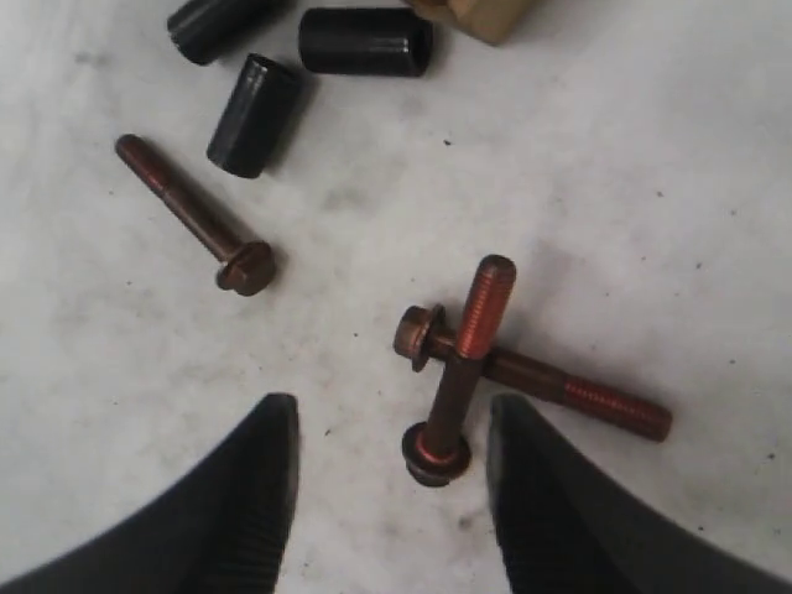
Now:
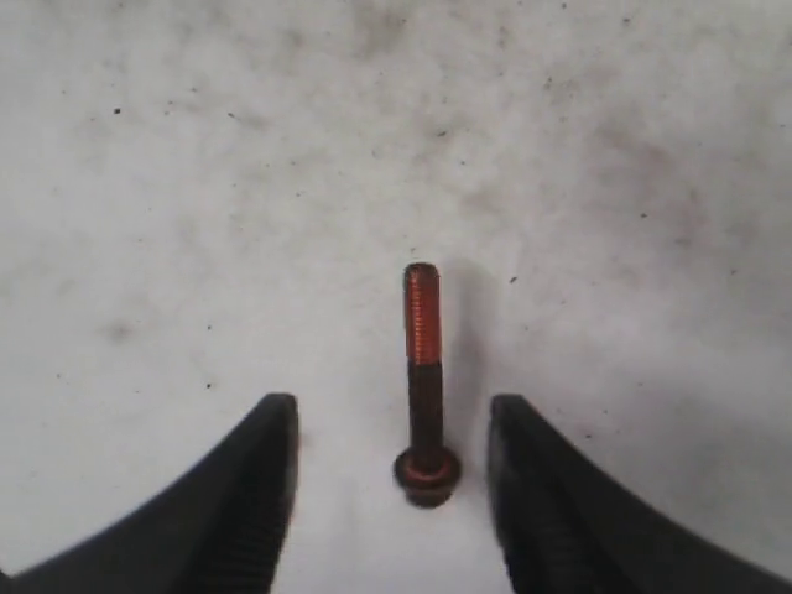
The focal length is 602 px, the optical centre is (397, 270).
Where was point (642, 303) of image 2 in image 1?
out of view
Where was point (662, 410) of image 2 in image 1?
out of view
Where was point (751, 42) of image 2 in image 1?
out of view
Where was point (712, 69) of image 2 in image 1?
out of view
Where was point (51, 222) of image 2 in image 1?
out of view
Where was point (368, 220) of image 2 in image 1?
out of view
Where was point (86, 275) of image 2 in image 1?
out of view
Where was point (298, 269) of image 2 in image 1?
out of view
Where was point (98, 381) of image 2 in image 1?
out of view
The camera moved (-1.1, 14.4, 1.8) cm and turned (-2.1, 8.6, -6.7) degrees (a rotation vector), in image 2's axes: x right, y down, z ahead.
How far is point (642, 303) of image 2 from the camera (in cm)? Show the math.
Same point in image 1: out of view, so can't triangulate
Depth by eye: about 16.4 cm
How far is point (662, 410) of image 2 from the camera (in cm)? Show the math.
Same point in image 1: out of view, so can't triangulate
Depth by eye: about 16.7 cm
